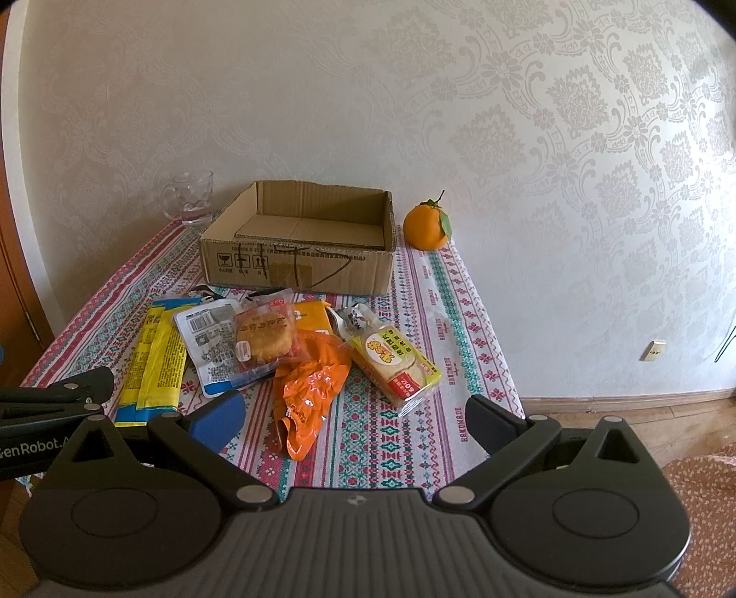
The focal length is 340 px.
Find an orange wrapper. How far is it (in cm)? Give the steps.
Location: (305, 389)
Edge pixels: (275, 377), (330, 405)
Span in the image = sqrt((330 - 275)^2 + (405 - 377)^2) = 62 px
True span ≈ 5.7 cm
Depth = focal length * true span / span in the image = 340 * 5.7 / 62 = 31.3 cm
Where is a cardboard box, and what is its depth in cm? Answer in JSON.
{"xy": [351, 221], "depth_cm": 63.0}
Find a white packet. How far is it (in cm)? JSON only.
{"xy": [205, 326], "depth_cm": 34.2}
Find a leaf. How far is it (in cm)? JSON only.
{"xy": [443, 216], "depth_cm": 55.9}
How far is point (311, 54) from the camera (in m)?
0.469
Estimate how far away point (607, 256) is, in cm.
67.0
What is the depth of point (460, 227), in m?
0.658
